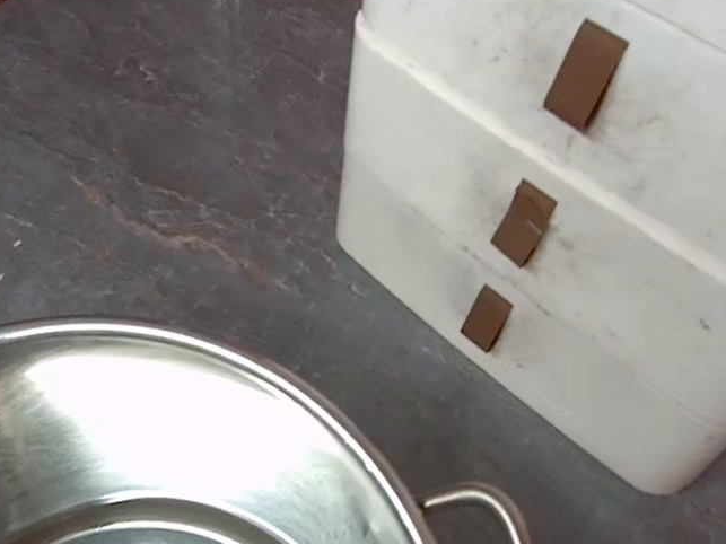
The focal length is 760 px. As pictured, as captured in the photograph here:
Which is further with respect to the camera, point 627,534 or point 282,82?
point 282,82

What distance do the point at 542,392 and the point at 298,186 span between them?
22.6 centimetres

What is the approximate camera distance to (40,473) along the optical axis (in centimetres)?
34.9

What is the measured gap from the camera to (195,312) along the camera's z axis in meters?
0.49

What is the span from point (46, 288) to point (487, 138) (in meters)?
0.29

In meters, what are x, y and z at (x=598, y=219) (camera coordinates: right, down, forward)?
(0.105, -0.019, 0.373)

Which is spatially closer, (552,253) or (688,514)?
(552,253)

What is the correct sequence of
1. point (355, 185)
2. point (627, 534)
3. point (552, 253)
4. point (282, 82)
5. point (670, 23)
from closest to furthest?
1. point (670, 23)
2. point (552, 253)
3. point (627, 534)
4. point (355, 185)
5. point (282, 82)

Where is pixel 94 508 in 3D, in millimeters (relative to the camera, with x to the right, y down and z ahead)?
(-148, 121, 389)

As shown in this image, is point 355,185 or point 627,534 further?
point 355,185

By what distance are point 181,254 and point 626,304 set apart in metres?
0.29

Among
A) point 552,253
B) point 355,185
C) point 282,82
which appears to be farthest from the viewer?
point 282,82

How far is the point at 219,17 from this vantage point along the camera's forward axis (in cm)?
68.0

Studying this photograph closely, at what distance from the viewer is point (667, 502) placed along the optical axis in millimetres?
449

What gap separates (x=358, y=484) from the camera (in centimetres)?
26.8

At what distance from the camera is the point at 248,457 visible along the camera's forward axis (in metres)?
0.33

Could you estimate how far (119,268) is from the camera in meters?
0.51

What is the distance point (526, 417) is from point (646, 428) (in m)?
0.07

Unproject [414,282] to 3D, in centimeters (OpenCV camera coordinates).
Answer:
(3.0, 0.9, 49.5)

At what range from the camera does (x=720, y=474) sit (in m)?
0.47

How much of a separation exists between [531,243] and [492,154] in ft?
0.15

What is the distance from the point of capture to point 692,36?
0.31m

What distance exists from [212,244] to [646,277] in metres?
0.28
